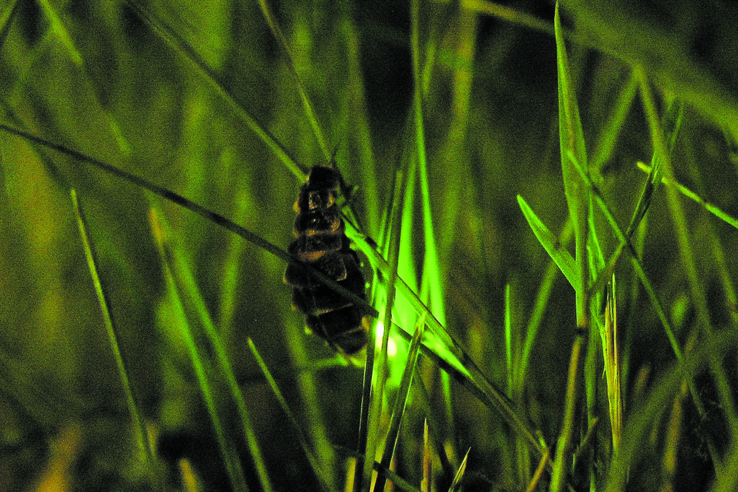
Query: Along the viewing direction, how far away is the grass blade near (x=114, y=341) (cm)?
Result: ~5.8 cm
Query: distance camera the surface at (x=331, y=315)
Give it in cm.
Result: ~6.8 cm
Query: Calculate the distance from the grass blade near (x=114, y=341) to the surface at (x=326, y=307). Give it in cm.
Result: ~2.3 cm
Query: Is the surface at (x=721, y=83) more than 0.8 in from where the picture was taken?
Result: Yes
